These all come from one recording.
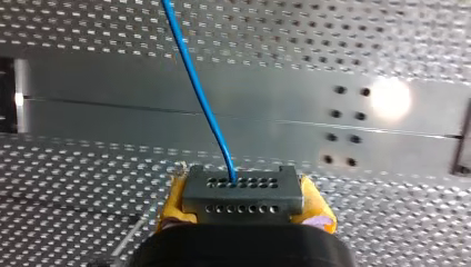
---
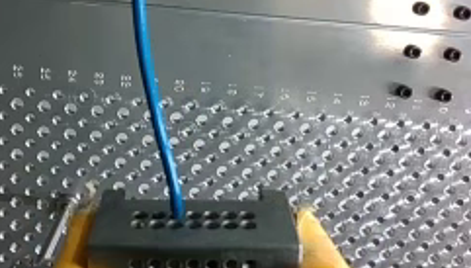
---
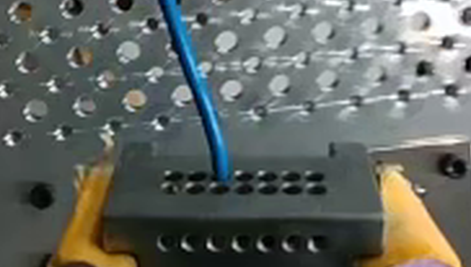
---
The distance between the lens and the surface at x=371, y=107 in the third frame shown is 13 inches.
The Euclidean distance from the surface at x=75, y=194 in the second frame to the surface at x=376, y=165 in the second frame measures 9 inches.
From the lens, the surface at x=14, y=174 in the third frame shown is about 12 inches away.
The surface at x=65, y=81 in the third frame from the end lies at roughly 17 inches from the camera.
